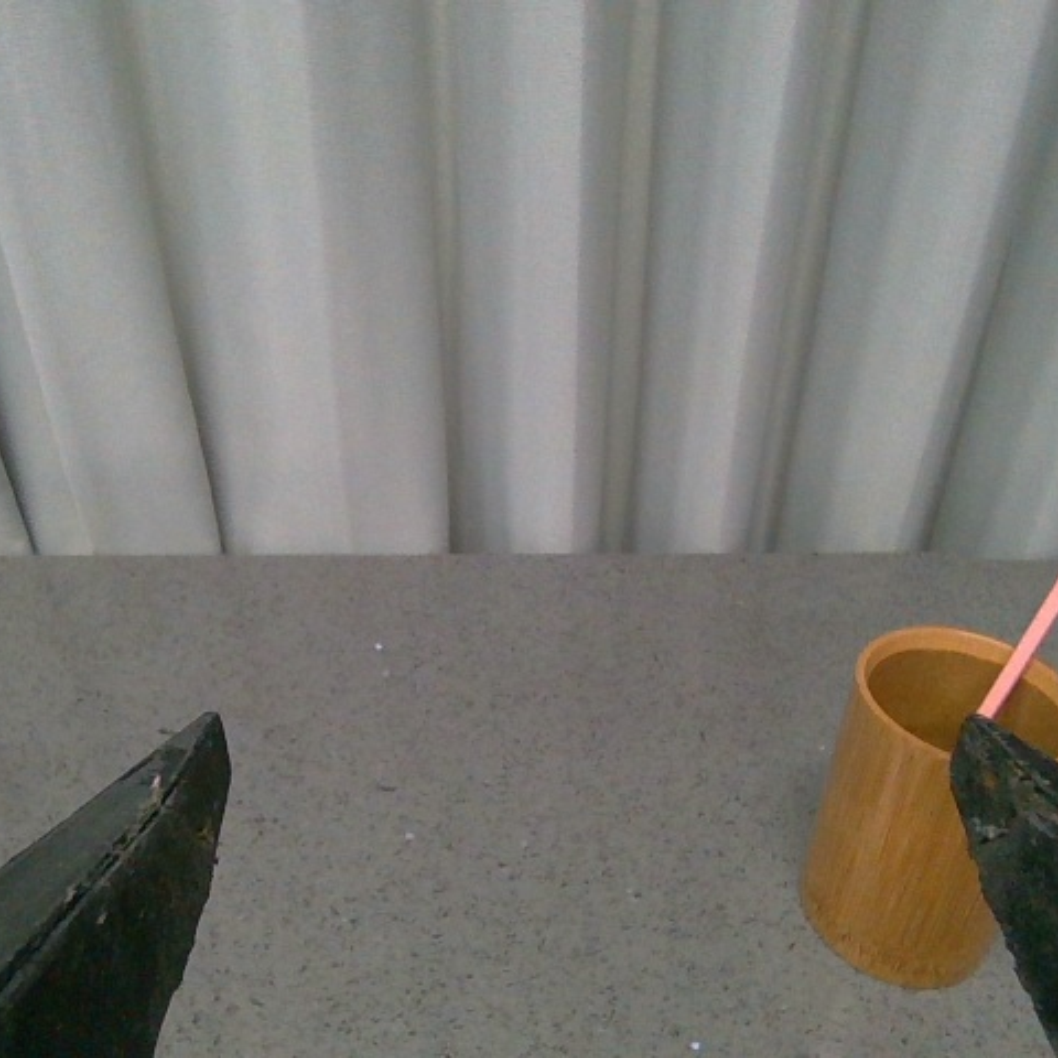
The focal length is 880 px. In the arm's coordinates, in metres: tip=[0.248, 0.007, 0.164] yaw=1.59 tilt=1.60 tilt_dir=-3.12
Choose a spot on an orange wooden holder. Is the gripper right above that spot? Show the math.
Orange wooden holder: pixel (935, 814)
Spot straight below the gripper: below the image
Offset right in the image ≈ 0.142 m
Offset up in the image ≈ 0.152 m
Image right, in the arm's axes = (cos(yaw), sin(yaw)) = (cos(1.59), sin(1.59)) = (-0.019, 1.000)
Image up, in the arm's axes = (-sin(yaw), cos(yaw)) = (-1.000, -0.019)
Move = offset right × image right + offset up × image up = 0.142 × (-0.019, 1.000) + 0.152 × (-1.000, -0.019) = (-0.155, 0.139) m
Target = tip + move = (0.248, 0.007) + (-0.155, 0.139) = (0.093, 0.146) m
Length of the move = √((-0.155)² + 0.139²) = 0.208 m
Lined up (within 0.02 m)? 0.208 ≥ 0.02, so no
